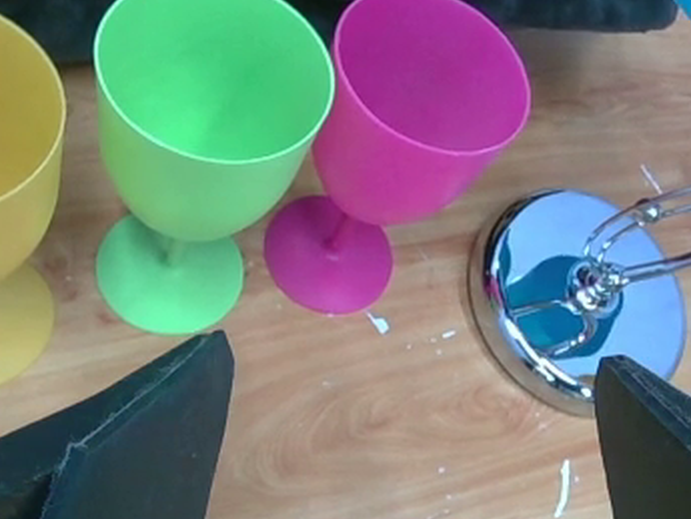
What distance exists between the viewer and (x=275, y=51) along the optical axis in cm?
31.5

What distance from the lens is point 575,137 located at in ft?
1.819

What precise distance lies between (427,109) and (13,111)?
0.580ft

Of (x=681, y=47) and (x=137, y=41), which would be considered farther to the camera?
(x=681, y=47)

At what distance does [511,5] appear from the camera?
0.405m

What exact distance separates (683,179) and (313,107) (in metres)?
0.379

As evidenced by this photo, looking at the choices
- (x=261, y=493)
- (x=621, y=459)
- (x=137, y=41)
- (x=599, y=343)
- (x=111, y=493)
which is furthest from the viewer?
(x=599, y=343)

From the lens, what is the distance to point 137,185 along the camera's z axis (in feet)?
0.944

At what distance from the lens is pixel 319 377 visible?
1.366 feet

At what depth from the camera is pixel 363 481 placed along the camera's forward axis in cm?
39.8

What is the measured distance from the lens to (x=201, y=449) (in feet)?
0.440

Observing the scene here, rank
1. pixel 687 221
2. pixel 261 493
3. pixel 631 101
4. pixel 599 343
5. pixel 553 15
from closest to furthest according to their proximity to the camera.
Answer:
pixel 261 493 → pixel 553 15 → pixel 599 343 → pixel 687 221 → pixel 631 101

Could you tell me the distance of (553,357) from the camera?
0.439m

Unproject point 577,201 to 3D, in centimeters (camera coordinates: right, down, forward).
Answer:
(15.0, -3.7, 49.5)

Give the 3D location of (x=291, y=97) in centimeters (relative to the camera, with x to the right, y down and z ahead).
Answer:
(-2.1, -6.5, 31.7)

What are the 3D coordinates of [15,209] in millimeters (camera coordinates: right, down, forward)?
(-100, -15, 248)

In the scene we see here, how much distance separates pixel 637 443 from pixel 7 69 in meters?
0.245

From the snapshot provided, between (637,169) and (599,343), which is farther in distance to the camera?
(637,169)

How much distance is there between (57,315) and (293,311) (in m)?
0.118

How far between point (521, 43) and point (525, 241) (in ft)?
0.625

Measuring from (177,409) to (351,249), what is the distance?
13.24 inches

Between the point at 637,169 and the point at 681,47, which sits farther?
the point at 681,47

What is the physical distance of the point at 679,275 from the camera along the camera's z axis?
20.61 inches
